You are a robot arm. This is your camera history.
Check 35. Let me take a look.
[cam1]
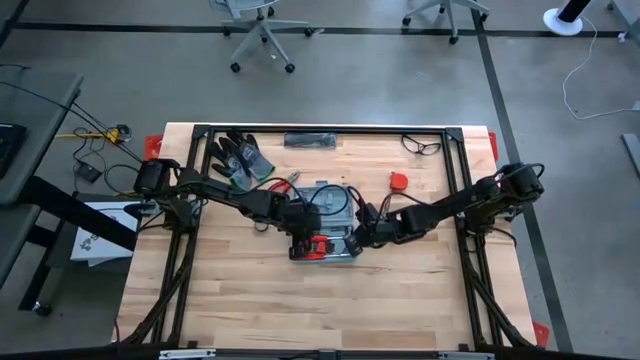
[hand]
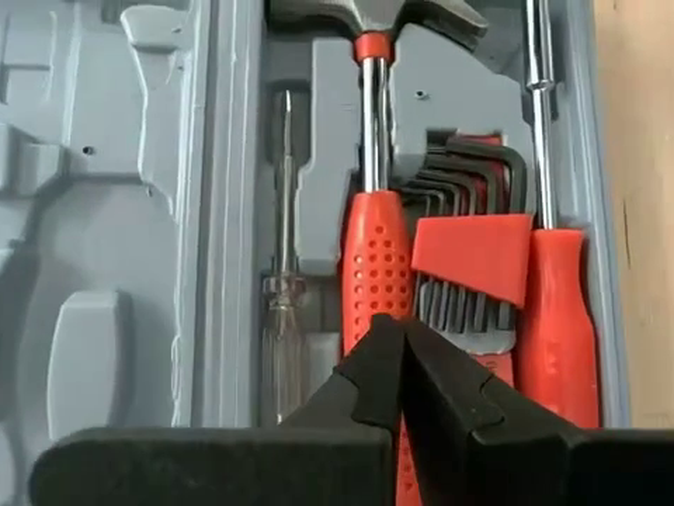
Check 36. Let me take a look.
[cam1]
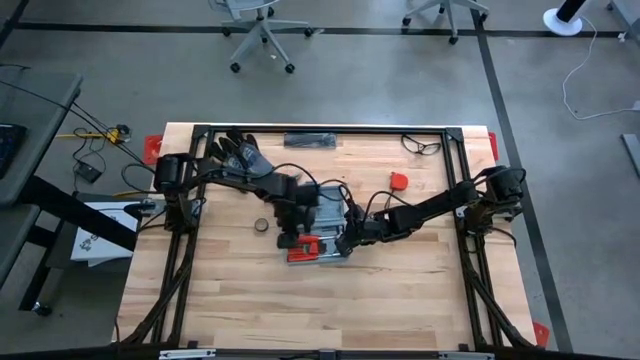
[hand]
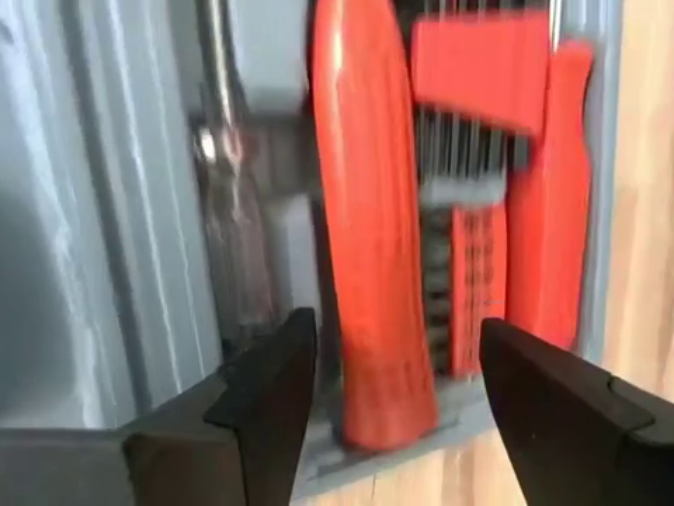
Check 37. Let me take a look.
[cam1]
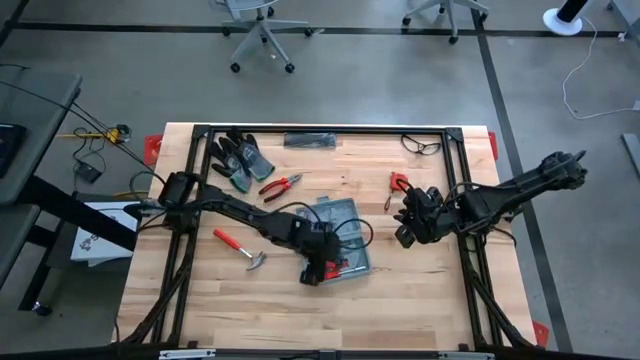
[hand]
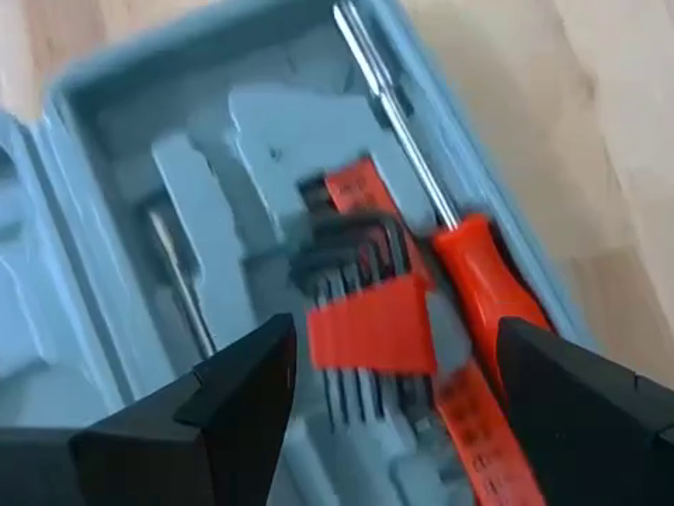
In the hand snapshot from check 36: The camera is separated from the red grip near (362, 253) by 102 millimetres.
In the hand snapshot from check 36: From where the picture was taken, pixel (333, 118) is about 97 millimetres away.
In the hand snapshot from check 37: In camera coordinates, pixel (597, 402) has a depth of 67 millimetres.
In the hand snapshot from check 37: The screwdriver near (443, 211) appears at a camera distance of 145 millimetres.
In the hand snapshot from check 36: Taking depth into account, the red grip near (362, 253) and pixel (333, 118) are 30 millimetres apart.
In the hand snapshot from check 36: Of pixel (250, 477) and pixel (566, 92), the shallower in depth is pixel (250, 477).
